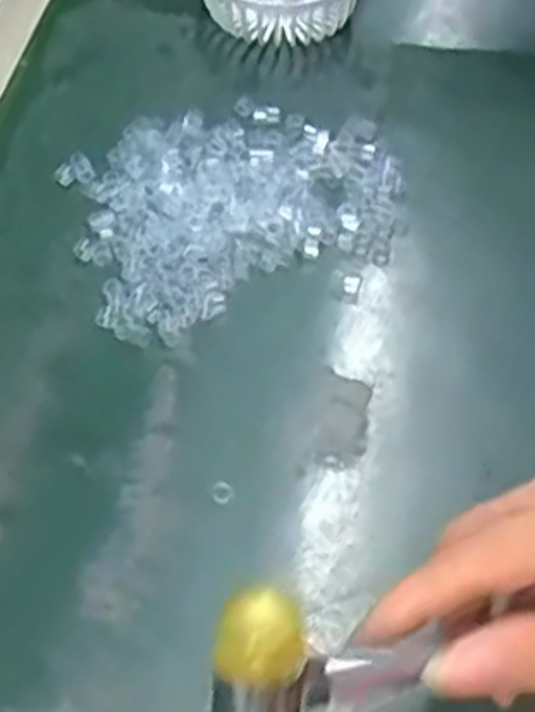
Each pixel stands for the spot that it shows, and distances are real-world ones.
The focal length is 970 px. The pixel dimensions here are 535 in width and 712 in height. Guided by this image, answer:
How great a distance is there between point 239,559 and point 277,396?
7.8 centimetres

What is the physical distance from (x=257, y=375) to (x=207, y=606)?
10.7cm

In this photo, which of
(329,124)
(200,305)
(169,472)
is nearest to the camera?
(169,472)

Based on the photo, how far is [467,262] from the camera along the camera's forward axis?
0.459 meters

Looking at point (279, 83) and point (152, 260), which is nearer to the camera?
point (152, 260)

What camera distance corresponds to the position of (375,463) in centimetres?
40.3

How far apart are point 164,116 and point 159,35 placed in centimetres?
7.4

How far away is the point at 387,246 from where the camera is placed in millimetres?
465

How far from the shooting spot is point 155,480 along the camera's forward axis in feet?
1.307

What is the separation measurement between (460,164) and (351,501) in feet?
0.632

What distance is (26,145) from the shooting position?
0.511m

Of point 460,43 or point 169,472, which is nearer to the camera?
point 169,472

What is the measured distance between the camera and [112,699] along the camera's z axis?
1.159 feet

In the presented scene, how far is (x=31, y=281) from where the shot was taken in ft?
1.510

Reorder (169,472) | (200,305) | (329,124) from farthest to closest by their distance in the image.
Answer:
(329,124) > (200,305) > (169,472)

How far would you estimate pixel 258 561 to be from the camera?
14.95 inches

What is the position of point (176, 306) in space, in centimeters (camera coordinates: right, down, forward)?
(-4.1, -2.2, 44.7)

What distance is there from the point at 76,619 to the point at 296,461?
0.107 m

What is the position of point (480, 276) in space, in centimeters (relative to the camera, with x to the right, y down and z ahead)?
(10.0, -3.8, 45.4)

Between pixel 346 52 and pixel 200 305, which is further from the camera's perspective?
pixel 346 52

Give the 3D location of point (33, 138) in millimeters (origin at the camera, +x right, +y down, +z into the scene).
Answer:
(-119, -111, 513)

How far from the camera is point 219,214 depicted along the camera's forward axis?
46.8 cm

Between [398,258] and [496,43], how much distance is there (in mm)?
169
